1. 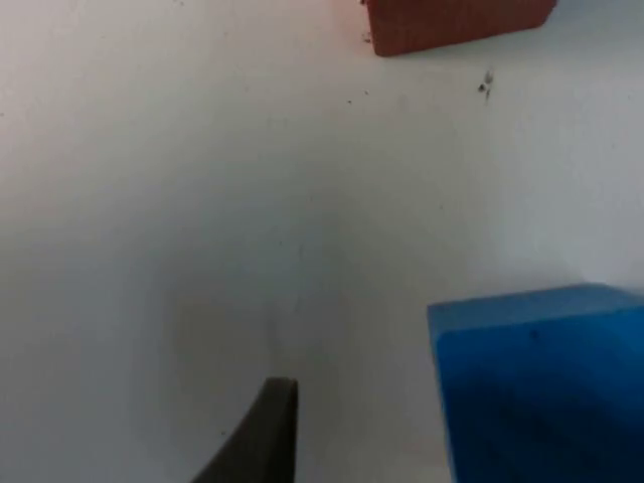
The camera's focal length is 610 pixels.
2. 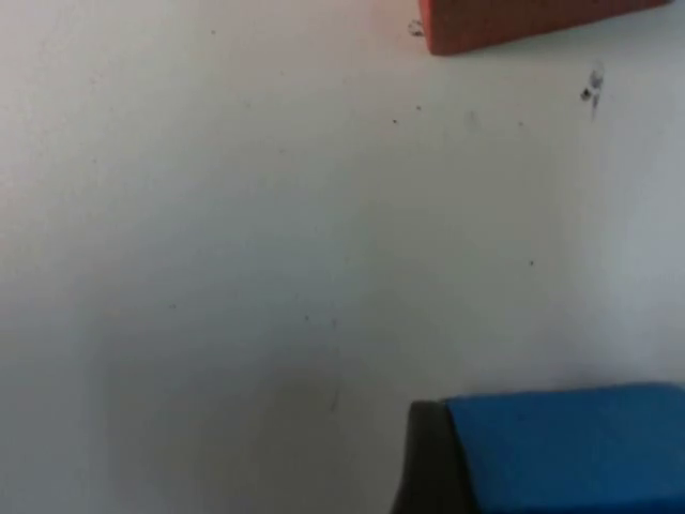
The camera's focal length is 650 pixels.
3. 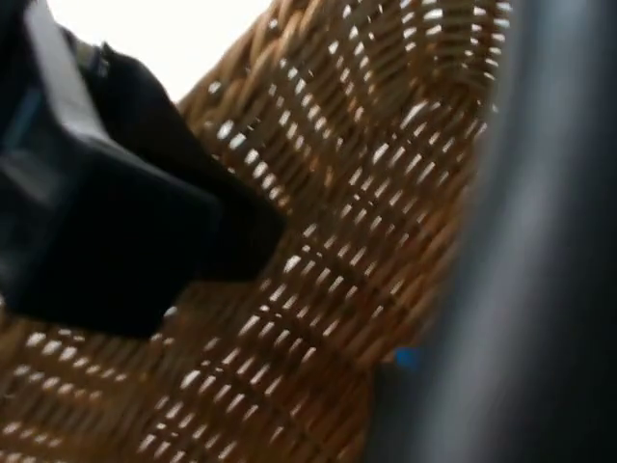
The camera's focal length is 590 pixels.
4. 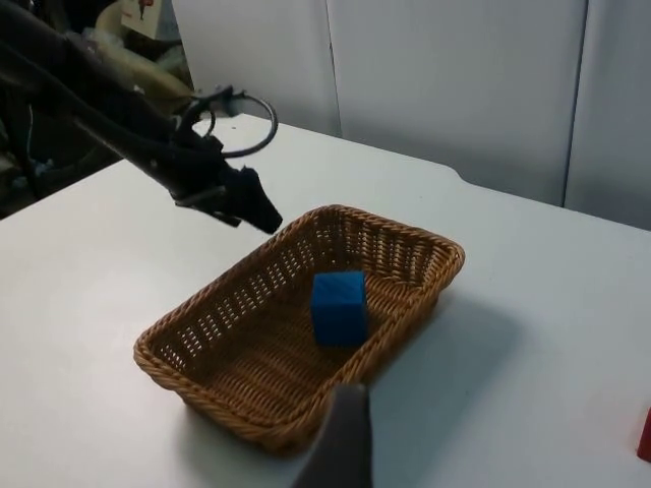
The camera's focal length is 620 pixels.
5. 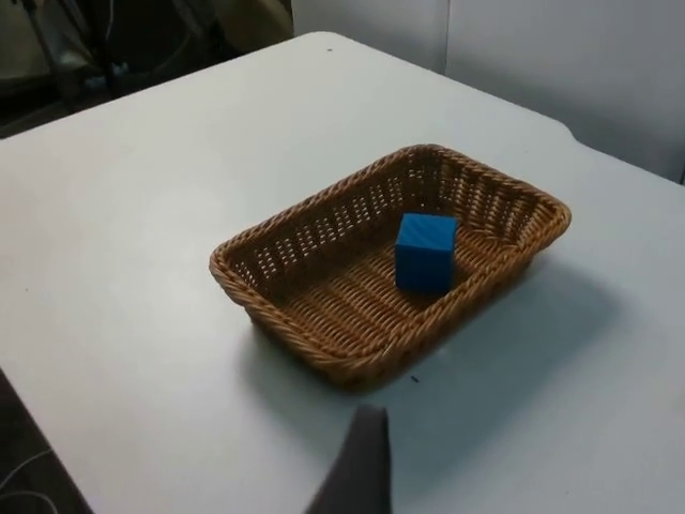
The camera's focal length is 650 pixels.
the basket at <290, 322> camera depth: 493 millimeters
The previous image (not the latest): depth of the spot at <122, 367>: 629 millimeters
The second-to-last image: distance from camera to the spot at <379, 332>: 539 millimeters
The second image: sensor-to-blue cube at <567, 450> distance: 112 millimeters
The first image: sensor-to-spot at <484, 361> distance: 135 millimeters
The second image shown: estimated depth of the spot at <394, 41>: 144 millimeters
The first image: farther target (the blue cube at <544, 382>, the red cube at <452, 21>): the red cube
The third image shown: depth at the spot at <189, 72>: 343 millimeters
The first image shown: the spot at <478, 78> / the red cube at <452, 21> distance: 25 millimeters
